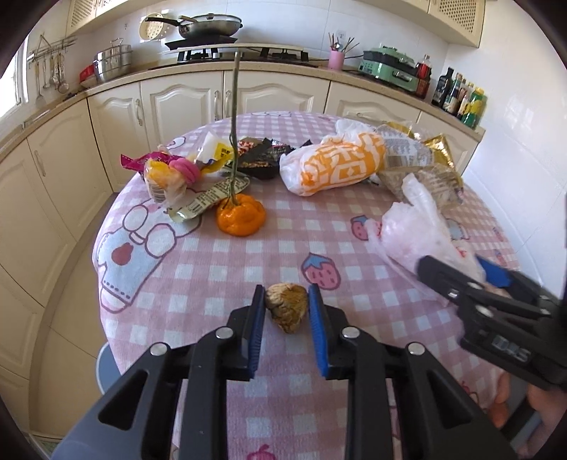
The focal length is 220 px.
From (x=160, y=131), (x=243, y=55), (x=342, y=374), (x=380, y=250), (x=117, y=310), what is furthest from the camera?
(x=160, y=131)

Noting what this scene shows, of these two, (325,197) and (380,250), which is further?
(325,197)

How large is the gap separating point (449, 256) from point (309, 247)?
107 millimetres

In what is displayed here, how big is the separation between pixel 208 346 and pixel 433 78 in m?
1.487

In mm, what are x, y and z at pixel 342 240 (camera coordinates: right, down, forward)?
(48, 3, 179)

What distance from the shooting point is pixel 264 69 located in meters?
0.638

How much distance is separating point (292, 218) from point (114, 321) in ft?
0.540

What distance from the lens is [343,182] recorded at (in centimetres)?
19.8

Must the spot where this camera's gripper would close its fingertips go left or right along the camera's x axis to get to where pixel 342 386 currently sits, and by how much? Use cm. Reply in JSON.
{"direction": "right", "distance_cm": 3.3}

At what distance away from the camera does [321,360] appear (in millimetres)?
71

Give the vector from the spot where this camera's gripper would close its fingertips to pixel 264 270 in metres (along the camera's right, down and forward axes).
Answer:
(-0.014, -0.011, 0.020)

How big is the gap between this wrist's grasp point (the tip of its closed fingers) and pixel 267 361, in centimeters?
4.4

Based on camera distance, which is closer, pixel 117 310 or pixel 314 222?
pixel 117 310

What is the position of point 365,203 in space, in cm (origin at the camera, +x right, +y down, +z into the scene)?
(8.5, -3.4, 21.9)

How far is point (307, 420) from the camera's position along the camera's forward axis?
8.6 centimetres

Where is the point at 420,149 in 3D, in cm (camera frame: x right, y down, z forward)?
(17.5, -11.3, 22.8)

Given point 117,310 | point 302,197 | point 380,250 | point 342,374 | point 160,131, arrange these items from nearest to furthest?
point 342,374, point 117,310, point 380,250, point 302,197, point 160,131

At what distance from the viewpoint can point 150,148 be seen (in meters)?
0.894

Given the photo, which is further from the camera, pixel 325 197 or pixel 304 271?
pixel 325 197

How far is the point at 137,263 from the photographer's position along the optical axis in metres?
0.136

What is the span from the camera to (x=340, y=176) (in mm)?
189

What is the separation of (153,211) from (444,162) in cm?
34.9

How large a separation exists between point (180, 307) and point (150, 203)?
116 millimetres

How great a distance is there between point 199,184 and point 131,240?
0.083 m

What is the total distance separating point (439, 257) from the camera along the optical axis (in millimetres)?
123

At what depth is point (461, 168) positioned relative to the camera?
2.789 feet

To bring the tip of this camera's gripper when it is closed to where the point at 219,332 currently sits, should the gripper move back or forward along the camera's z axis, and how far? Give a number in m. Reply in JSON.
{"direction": "back", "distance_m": 0.054}
